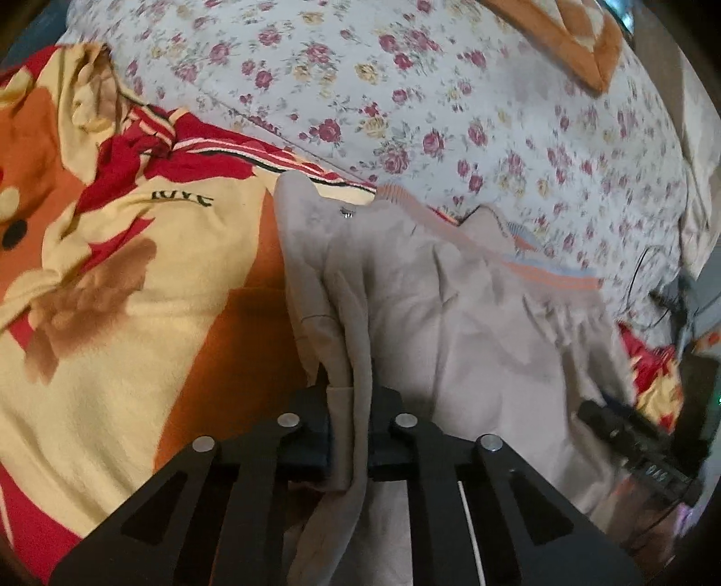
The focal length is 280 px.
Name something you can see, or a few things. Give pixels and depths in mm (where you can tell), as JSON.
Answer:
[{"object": "beige garment", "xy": [450, 315], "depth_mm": 134}, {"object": "orange patterned cloth", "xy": [563, 40]}]

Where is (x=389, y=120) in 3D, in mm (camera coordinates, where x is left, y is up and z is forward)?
(-43, 180, 244)

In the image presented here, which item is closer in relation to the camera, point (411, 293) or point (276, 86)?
point (411, 293)

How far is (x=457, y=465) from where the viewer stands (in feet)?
0.210

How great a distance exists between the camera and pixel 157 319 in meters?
0.120

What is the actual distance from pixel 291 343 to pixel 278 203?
82 millimetres

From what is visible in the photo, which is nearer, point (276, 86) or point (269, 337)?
point (269, 337)

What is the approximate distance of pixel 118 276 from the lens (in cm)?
11.8

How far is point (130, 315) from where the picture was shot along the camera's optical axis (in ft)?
0.361

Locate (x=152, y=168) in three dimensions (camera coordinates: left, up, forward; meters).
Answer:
(0.188, 0.122, 0.198)

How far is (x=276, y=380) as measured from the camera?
131 millimetres

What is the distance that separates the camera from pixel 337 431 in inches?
3.27

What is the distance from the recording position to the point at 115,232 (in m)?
0.140

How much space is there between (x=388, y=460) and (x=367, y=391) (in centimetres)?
2.8

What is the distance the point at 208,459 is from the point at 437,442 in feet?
0.209

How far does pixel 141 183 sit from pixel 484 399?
1.002 ft

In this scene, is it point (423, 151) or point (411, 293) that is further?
point (423, 151)

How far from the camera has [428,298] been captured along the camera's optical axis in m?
0.137
